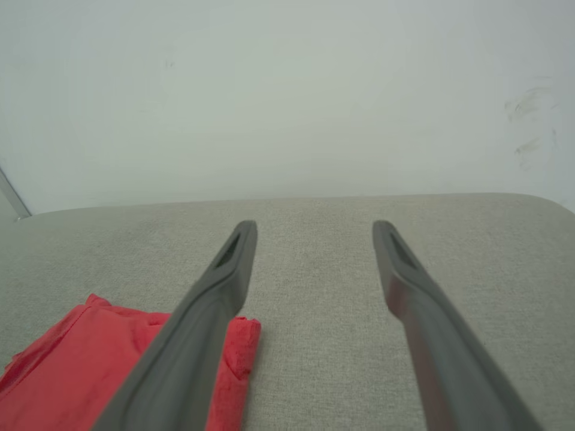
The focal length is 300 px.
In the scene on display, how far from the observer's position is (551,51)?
1.589ft

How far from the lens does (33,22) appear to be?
2.129 feet

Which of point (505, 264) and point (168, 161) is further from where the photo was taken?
point (168, 161)

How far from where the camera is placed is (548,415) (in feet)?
0.639

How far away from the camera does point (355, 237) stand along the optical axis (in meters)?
0.401

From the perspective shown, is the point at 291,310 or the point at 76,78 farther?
the point at 76,78

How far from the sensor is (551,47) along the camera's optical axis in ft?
1.580

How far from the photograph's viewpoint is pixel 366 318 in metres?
0.286

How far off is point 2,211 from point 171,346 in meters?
1.199

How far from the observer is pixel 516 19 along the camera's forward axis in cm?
47.6

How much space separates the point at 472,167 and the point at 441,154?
7.8 cm

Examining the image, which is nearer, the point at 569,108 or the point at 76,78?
the point at 569,108

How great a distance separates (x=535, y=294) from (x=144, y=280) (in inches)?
17.79

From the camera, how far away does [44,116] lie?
2.533 ft

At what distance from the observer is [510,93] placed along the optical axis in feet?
1.753

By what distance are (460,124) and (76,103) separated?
2.929 feet

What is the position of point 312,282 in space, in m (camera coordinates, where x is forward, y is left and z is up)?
(0.337, -0.030, -0.076)

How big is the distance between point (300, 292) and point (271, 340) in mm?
63

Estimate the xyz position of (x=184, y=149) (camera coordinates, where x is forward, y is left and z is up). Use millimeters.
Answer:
(738, 251, 162)

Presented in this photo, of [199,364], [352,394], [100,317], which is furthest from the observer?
[100,317]

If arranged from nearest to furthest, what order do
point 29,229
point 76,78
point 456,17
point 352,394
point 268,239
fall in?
point 352,394 → point 268,239 → point 456,17 → point 29,229 → point 76,78

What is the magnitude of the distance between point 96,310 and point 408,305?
334mm

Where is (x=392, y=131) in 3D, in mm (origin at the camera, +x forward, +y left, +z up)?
(619, -229, 183)
